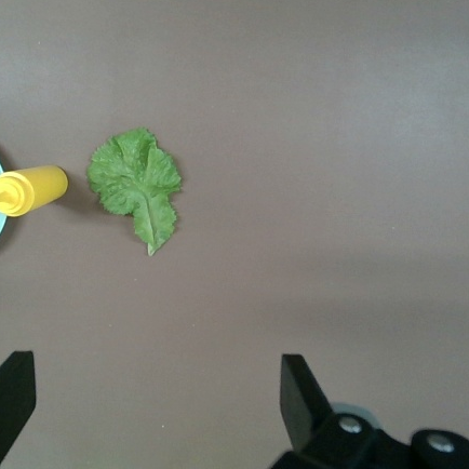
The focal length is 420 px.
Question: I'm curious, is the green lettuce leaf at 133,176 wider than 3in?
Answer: Yep

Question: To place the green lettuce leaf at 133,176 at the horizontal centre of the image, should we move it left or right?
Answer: Right

